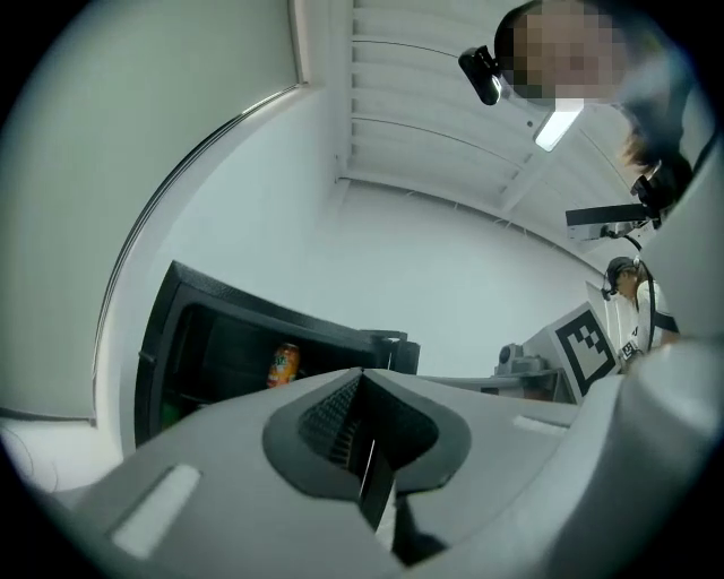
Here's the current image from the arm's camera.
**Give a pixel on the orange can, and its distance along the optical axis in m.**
[283, 365], 0.36 m

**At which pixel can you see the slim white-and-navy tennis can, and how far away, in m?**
I'd need a view that shows the slim white-and-navy tennis can, and this one doesn't.

